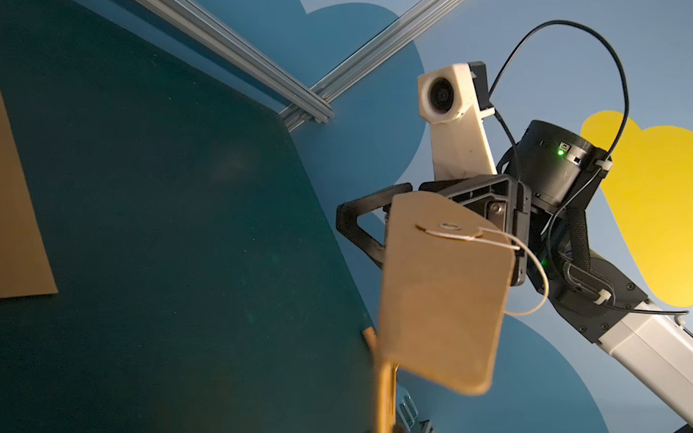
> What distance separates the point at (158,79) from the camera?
19.0 inches.
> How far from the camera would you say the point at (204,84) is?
22.4 inches.
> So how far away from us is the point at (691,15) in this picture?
20.6 inches.
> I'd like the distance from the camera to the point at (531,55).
24.3 inches.
